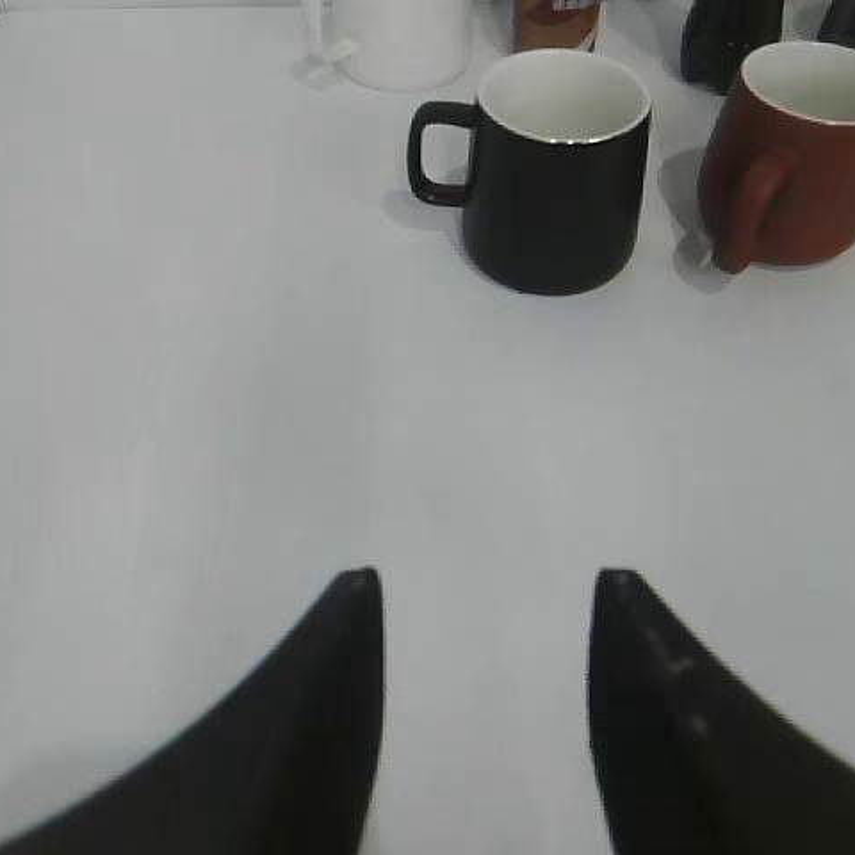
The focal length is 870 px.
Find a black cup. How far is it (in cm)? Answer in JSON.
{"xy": [545, 164], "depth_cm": 38.4}
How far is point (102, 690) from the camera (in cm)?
29.0
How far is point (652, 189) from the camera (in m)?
0.49
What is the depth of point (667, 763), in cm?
8.0
